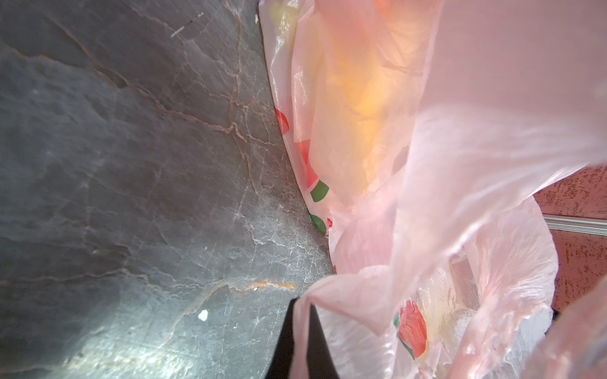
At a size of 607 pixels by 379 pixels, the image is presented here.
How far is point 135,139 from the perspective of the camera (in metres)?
0.10

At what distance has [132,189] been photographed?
100mm

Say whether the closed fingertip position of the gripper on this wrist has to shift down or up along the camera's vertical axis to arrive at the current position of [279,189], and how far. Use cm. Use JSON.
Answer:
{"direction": "up", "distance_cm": 5.0}

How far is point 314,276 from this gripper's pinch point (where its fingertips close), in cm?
11.9

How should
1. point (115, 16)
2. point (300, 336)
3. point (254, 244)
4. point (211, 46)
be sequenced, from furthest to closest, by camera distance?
point (254, 244) → point (211, 46) → point (115, 16) → point (300, 336)

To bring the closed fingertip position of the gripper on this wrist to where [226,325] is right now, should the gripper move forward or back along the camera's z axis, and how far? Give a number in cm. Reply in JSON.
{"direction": "forward", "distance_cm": 4.7}

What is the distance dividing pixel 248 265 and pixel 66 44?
13.5cm

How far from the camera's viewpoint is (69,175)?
0.09m

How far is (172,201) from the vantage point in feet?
0.37

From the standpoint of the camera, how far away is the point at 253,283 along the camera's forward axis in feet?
0.51

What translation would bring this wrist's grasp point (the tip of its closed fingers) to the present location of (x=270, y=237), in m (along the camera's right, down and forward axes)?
(-0.023, -0.015, 0.070)

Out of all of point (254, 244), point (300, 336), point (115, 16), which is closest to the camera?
point (300, 336)

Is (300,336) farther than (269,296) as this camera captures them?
No

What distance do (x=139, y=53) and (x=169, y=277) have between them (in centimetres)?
10.4

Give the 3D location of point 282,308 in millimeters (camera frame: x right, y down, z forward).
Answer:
(-16, 94, 179)

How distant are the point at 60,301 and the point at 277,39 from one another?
17.6cm

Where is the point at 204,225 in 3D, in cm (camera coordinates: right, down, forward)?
(-5.7, 2.1, 12.6)

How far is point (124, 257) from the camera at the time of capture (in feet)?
0.33

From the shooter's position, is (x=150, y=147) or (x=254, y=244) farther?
(x=254, y=244)

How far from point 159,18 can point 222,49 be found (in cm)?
3.3

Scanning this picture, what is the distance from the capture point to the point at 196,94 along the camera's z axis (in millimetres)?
119

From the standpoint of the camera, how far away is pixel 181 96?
0.11m

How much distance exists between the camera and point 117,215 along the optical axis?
0.317 feet

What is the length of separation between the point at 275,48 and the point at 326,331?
0.565 feet

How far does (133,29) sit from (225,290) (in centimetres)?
13.9

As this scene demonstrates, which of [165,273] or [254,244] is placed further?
[254,244]

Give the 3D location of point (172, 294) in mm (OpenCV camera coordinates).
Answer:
(-70, 54, 116)
